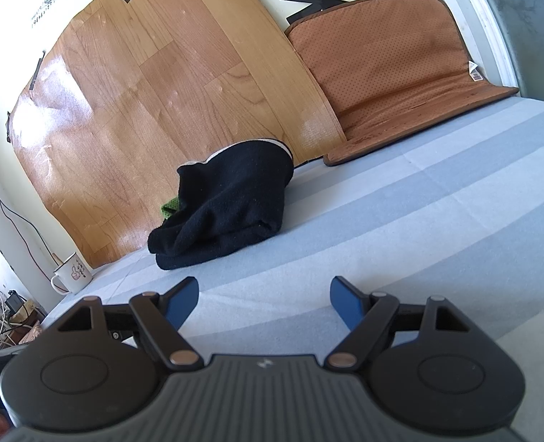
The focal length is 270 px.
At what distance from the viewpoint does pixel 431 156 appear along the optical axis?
27.0cm

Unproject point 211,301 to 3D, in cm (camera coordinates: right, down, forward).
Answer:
(-5.9, 7.8, 24.9)

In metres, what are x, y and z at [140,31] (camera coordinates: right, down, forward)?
(-0.229, -0.335, 0.342)

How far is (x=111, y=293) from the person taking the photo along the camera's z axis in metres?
0.40

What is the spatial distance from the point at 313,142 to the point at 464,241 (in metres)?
0.34

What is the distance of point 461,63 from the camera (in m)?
0.39

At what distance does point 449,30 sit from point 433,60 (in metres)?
0.10

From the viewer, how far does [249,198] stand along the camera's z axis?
0.830 feet

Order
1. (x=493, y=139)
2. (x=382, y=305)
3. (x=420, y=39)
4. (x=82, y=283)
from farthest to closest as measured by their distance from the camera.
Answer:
(x=82, y=283)
(x=420, y=39)
(x=493, y=139)
(x=382, y=305)

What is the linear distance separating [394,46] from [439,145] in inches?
9.59

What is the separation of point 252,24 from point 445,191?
385 millimetres

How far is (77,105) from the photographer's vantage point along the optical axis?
38.5cm

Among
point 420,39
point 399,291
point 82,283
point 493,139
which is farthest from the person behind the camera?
point 82,283

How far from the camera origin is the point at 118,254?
0.54 m

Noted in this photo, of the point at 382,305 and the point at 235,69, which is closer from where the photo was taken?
the point at 382,305

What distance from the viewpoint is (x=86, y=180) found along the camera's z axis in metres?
0.46

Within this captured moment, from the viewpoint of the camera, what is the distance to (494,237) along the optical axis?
0.14 meters

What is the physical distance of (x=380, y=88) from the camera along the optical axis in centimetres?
40.9

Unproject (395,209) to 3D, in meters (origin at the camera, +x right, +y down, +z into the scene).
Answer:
(0.115, -0.011, 0.231)

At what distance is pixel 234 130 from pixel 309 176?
162 millimetres

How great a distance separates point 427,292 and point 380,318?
98 mm

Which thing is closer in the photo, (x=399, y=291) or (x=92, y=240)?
(x=399, y=291)

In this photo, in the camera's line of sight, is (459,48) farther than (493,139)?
Yes
